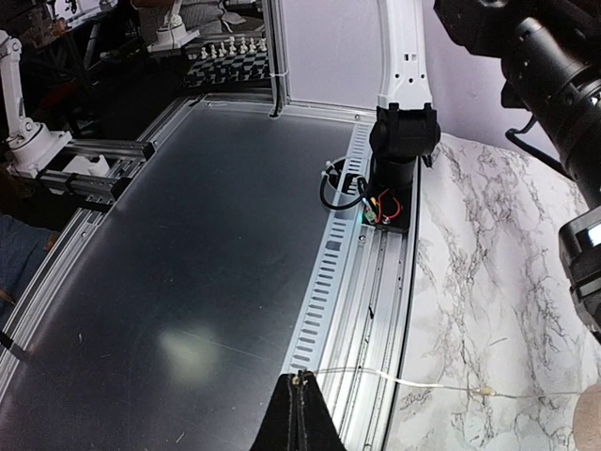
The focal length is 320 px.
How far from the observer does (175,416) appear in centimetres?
30.1

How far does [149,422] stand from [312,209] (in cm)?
36.2

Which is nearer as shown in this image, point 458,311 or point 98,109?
point 458,311

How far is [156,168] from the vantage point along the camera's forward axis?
1.880 feet

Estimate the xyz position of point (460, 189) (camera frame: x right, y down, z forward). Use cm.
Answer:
(28.1, -5.7, 49.0)

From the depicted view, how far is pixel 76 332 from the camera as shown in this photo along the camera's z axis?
368mm

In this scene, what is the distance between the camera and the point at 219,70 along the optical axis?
79.1cm

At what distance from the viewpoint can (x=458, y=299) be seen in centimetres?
37.0

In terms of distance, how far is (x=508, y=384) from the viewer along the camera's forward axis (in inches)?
11.39

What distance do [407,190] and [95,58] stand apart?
3.502 metres

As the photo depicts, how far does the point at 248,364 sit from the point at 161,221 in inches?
10.62

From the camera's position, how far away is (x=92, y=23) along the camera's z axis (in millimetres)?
2358

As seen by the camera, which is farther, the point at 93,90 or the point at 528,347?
the point at 93,90

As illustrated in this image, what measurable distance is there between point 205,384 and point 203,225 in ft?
0.768

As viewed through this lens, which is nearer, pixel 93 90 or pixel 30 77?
pixel 30 77

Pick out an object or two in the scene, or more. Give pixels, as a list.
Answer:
- thin pale thread (423, 383)

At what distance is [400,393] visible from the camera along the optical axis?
1.002ft

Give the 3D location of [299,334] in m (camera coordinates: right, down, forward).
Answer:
(0.008, 0.128, 0.361)
